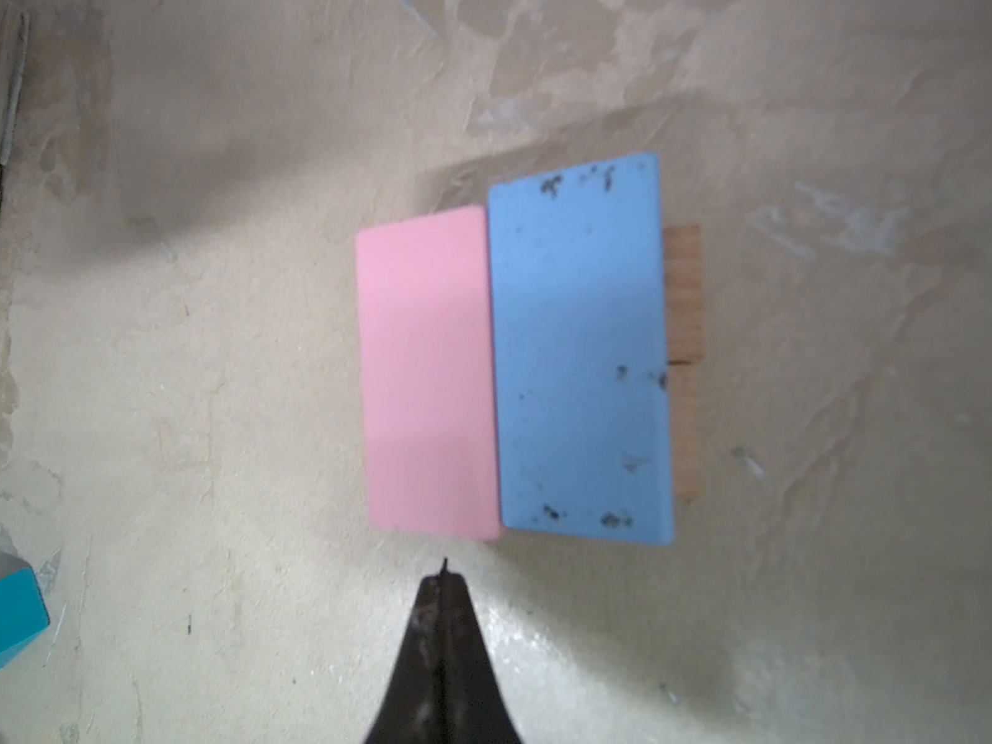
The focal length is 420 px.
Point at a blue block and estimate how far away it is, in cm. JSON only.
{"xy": [574, 223], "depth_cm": 7.3}
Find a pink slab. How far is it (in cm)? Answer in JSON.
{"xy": [421, 259], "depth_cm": 8.4}
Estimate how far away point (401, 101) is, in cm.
11.7
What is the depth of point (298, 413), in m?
0.135
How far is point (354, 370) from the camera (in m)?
0.126
